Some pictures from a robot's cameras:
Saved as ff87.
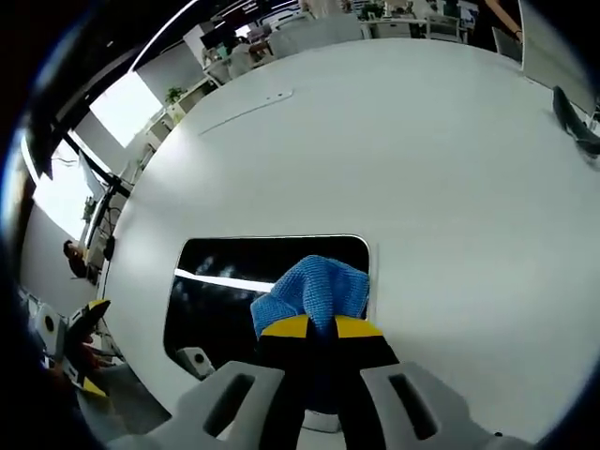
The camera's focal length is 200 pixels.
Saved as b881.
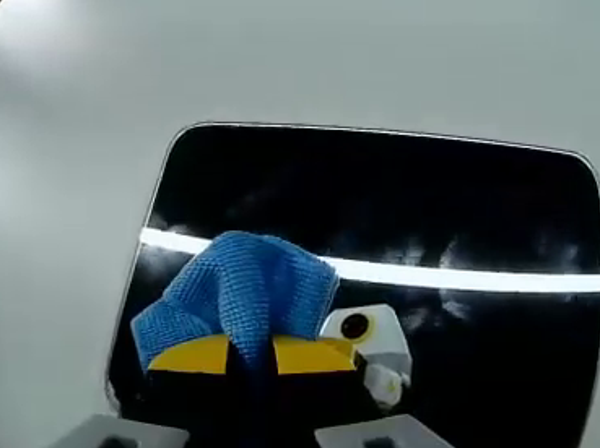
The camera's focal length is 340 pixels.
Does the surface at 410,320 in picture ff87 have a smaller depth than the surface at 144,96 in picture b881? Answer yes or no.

yes

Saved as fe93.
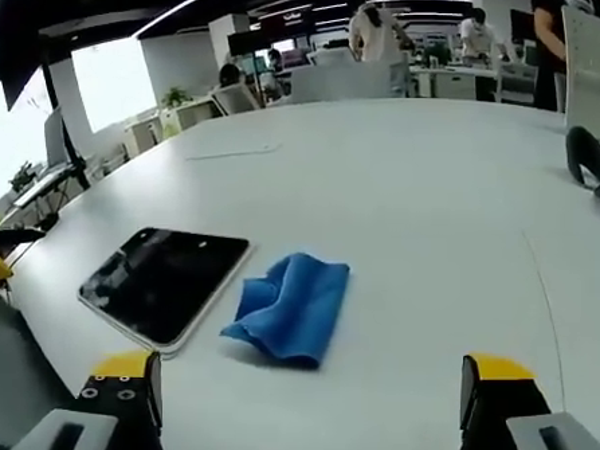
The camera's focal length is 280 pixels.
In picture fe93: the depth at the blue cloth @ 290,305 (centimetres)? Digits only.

20.9

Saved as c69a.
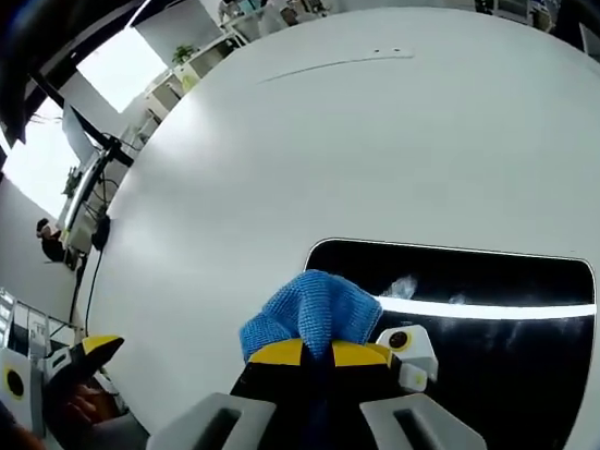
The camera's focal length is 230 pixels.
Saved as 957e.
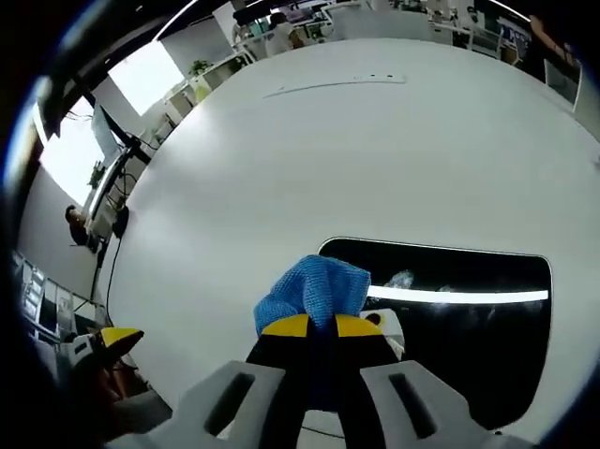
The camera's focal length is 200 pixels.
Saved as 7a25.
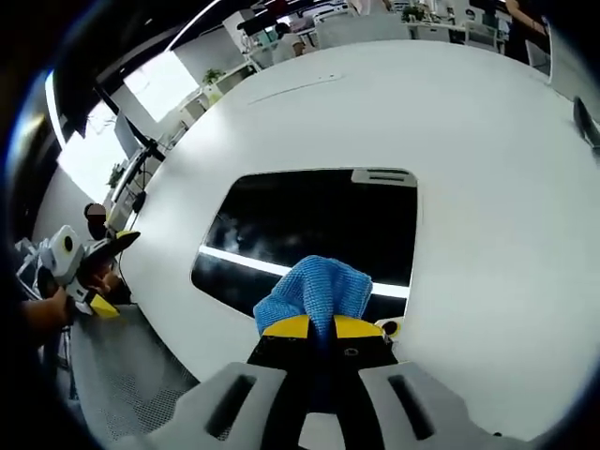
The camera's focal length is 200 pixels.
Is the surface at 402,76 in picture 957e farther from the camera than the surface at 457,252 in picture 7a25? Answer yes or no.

yes

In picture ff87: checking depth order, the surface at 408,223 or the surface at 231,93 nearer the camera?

surface at 408,223

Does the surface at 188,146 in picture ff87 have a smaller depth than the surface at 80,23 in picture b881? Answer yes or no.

no

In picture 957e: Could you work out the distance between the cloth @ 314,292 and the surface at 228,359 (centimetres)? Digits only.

12.2

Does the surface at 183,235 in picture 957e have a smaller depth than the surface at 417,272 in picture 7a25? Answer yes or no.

no

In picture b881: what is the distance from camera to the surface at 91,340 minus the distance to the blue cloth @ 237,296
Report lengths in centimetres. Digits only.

4.9

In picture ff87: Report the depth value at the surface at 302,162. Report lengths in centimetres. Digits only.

22.1

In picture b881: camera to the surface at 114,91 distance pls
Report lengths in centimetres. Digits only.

20.6

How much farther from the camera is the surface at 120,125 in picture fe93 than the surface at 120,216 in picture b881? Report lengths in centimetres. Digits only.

409.7

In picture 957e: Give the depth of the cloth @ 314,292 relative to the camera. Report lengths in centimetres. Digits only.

10.2

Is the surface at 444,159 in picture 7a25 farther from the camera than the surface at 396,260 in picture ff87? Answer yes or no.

yes

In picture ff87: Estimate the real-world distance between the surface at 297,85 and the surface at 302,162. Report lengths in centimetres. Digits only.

29.3

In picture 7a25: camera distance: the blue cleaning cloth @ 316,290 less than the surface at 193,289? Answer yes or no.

yes

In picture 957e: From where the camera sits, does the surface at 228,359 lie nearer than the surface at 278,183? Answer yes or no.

yes

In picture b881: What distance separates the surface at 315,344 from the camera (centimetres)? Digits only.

10.1

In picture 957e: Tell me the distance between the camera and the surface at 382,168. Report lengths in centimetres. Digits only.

18.5

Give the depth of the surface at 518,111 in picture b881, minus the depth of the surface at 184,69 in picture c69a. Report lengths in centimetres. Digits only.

-259.2

